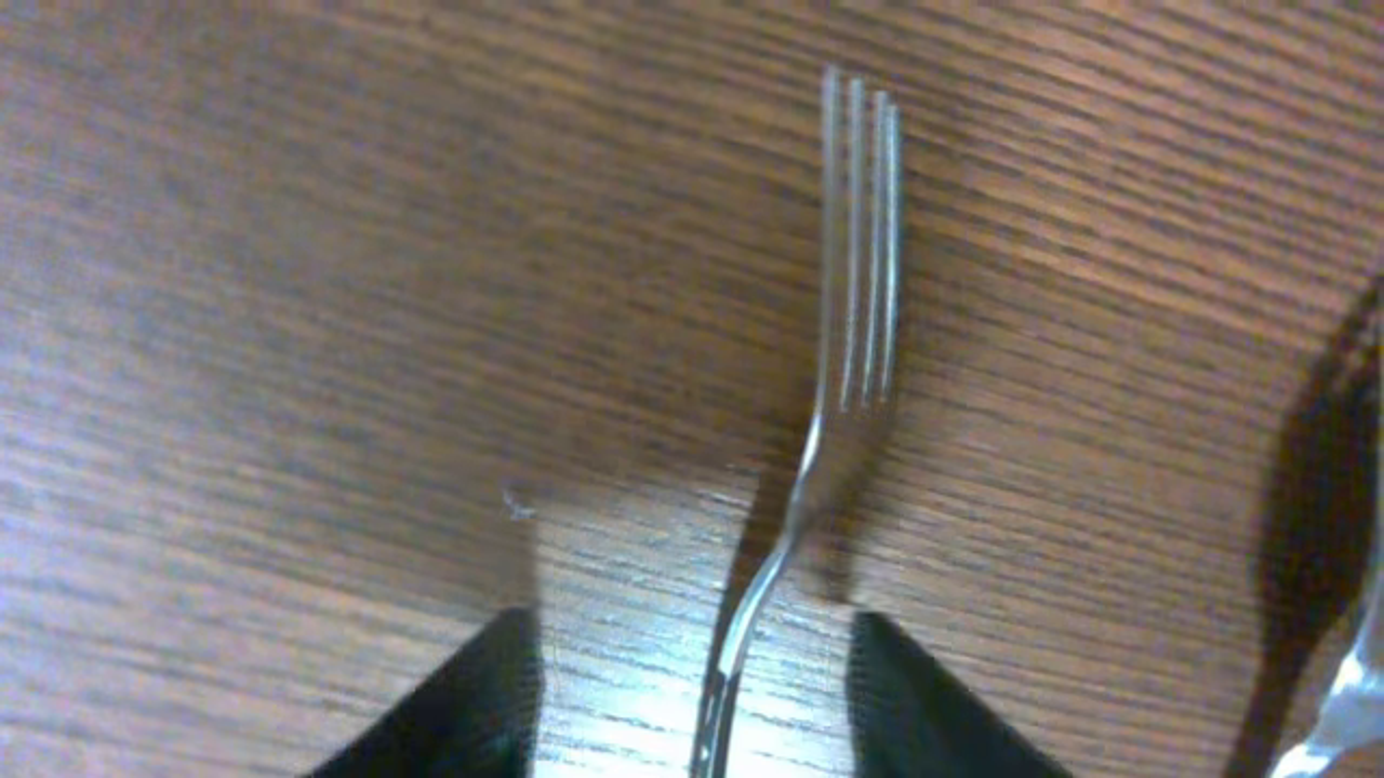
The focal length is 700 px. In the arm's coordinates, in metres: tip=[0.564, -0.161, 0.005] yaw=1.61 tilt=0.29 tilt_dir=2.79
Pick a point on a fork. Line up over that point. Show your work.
Fork: at (855, 284)
Where the gripper would land: (677, 612)
Error right in the picture ≈ 0.024 m
Error up in the picture ≈ 0.048 m
Picture right, in the arm's axes = (cos(yaw), sin(yaw)) = (cos(1.61), sin(1.61)) = (-0.039, 0.999)
Picture up, in the arm's axes = (-sin(yaw), cos(yaw)) = (-0.999, -0.039)
Move = error right * picture right + error up * picture up = 0.024 * (-0.039, 0.999) + 0.048 * (-0.999, -0.039) = (-0.049, 0.022) m
Goal = tip + move = (0.564, -0.161) + (-0.049, 0.022) = (0.515, -0.139) m
Length of the move = sqrt((-0.049)^2 + 0.022^2) = 0.054 m
Already lined up (within 0.02 m)? 0.054 >= 0.02, so no
